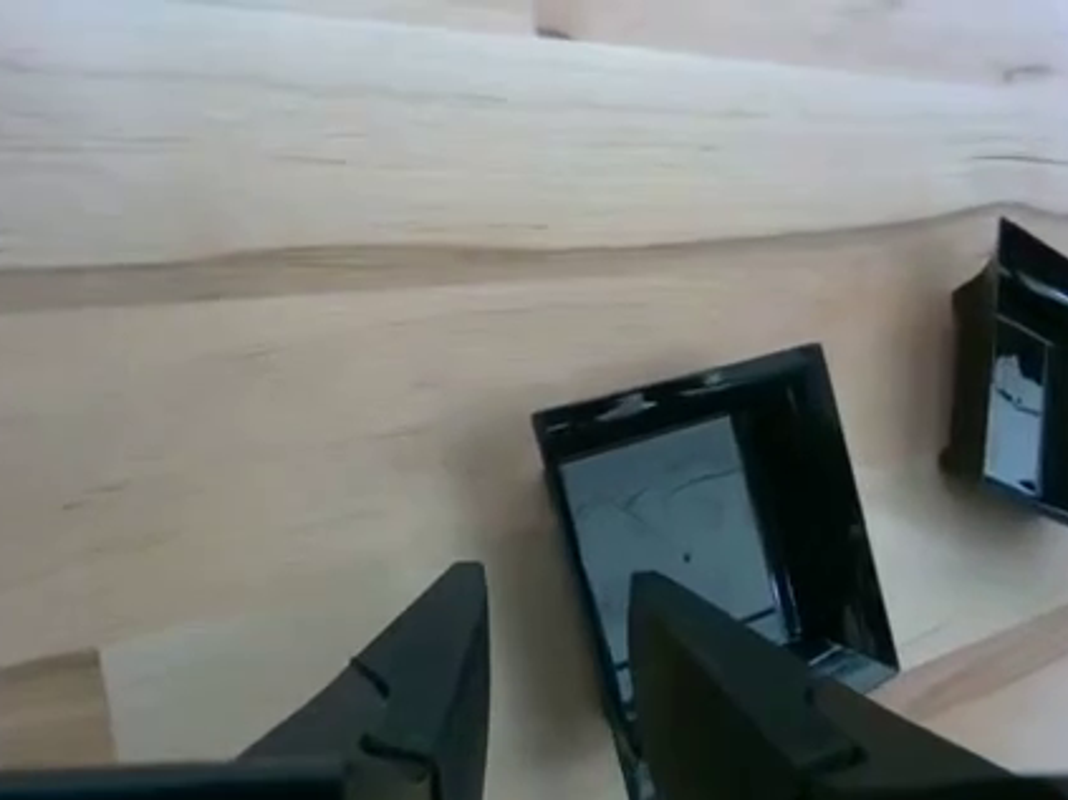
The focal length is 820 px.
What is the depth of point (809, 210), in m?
0.171
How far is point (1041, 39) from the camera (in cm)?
21.8
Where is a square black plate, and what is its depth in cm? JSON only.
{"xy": [715, 546], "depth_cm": 14.8}
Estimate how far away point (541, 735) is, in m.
0.133
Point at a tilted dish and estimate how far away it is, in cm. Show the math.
Location: (1049, 382)
Edges: (1042, 512), (1059, 253)
Apparent size = √((1059 - 1042)² + (512 - 253)²) = 260 px
Actual size ≈ 5.9 cm
Distance = focal length × actual size / apparent size = 820 × 5.9 / 260 = 18.6 cm
